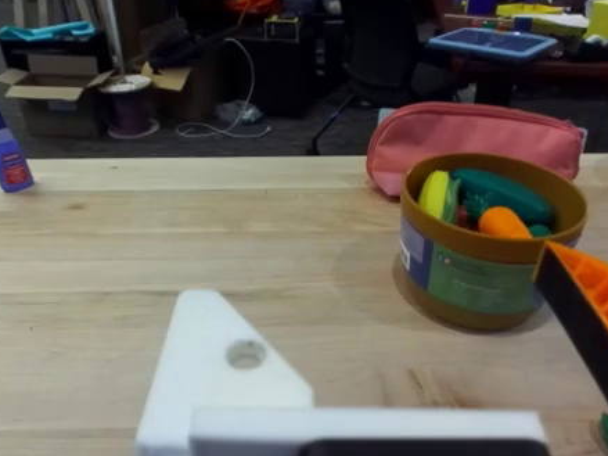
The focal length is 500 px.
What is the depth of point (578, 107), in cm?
314.2
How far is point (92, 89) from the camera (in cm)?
302.5
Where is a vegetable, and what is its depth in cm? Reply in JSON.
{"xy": [500, 223], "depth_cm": 37.4}
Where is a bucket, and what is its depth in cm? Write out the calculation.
Position in the image: (467, 275)
Edge pixels: (400, 241), (575, 241)
Size in the image = 575 - 400 = 175 px
Actual size ~ 12.6 cm
Distance = focal length * actual size / size in the image = 500 * 12.6 / 175 = 36.0 cm
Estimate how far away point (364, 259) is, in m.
0.483
